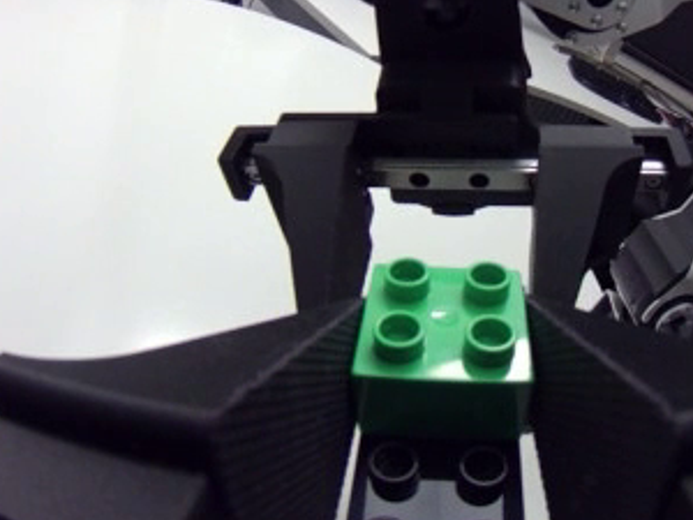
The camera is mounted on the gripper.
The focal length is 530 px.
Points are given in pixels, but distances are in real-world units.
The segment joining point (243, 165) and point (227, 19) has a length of 27.1 in.
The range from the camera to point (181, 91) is 22.6 in.
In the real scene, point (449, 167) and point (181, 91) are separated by 19.5 in, point to point.
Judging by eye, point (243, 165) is 7.3 in from the camera.
